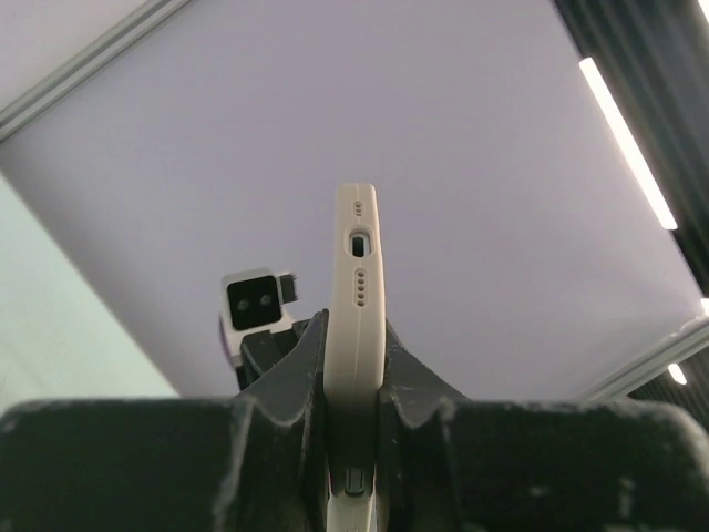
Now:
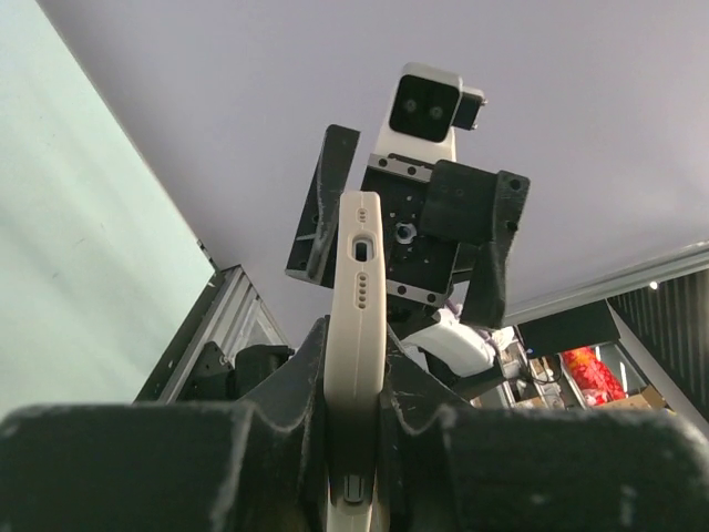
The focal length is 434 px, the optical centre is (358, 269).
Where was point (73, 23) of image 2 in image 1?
[91, 261]
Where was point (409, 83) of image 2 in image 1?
moved
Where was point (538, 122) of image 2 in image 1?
[488, 262]
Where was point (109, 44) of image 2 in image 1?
[119, 271]
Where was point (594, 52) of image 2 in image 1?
[514, 201]
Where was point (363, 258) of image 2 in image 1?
moved
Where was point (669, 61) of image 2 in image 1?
[575, 196]
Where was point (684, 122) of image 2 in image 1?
[608, 237]
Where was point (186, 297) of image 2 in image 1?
hidden
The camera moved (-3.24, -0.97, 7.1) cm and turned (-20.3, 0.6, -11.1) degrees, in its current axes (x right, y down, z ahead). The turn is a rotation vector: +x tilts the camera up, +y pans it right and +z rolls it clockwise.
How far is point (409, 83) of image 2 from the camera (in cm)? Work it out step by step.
Match in image 1: it moved, so can't triangulate
Estimated depth ≈ 29.3 cm
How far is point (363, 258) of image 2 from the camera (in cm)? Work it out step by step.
Match in image 1: it moved, so can't triangulate
Estimated depth ≈ 12.3 cm
